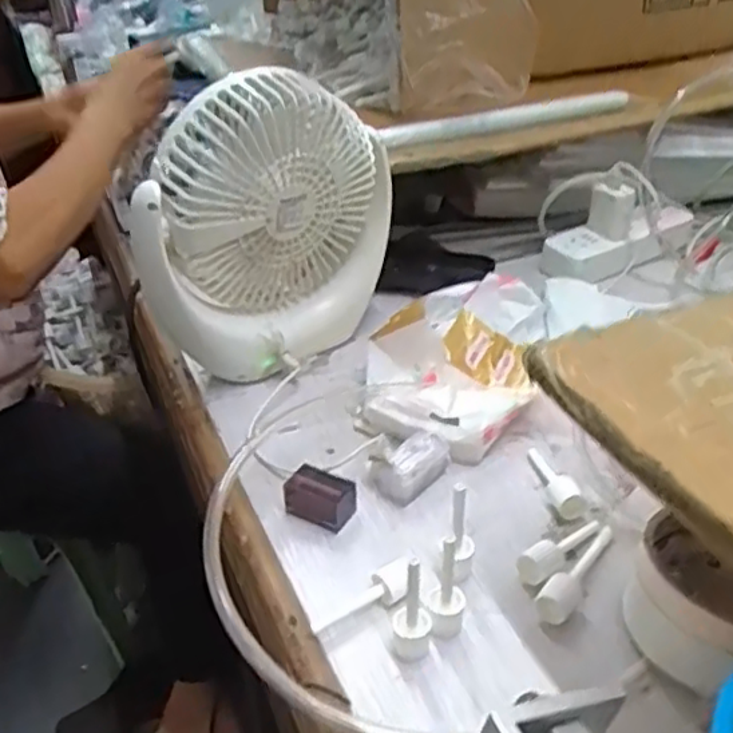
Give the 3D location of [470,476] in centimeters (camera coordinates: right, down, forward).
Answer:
(6.7, 7.2, 50.7)

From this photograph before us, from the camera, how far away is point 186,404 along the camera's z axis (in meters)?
0.560

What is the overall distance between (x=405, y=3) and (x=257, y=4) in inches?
20.96

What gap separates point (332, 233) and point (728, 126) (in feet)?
1.494

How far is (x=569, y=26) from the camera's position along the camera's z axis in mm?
818

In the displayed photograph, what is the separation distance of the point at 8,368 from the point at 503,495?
588mm

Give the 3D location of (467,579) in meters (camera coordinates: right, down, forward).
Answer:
(0.056, 0.118, 0.431)

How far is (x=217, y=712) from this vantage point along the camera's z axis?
942 mm

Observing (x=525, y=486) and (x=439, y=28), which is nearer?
(x=525, y=486)

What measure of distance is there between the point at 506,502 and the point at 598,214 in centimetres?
34.3

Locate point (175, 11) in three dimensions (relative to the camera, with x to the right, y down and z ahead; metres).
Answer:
(-0.360, -0.670, 1.470)

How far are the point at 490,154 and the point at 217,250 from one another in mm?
286

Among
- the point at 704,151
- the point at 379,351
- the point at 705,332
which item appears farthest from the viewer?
the point at 704,151

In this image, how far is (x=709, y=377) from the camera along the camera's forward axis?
0.341 m

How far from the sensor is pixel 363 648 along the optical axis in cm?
40.0

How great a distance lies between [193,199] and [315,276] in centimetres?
13.5

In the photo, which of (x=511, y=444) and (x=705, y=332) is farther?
(x=511, y=444)

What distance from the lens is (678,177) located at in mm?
813

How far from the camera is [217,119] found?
20.72 inches

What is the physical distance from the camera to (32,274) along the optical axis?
67.1cm

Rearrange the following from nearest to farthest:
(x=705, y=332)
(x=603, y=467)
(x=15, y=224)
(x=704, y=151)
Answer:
1. (x=705, y=332)
2. (x=603, y=467)
3. (x=15, y=224)
4. (x=704, y=151)

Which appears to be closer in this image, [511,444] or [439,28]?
[511,444]

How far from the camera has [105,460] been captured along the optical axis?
0.913m
